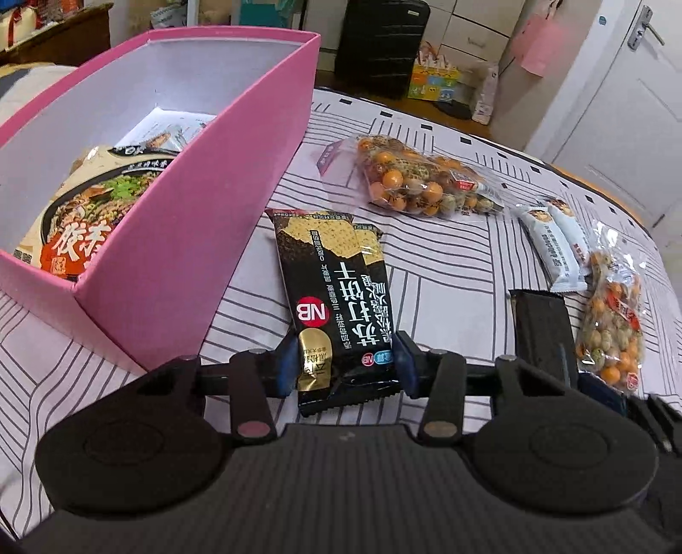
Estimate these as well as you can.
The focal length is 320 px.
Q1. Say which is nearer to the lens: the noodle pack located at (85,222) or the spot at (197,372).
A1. spot at (197,372)

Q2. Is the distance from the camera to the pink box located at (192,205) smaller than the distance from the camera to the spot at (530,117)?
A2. Yes.

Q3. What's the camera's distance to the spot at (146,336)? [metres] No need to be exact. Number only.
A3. 0.10

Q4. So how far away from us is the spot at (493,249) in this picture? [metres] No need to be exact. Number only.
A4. 0.25

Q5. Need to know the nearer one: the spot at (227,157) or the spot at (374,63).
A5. spot at (227,157)

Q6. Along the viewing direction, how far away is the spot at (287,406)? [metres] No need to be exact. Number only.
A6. 0.15

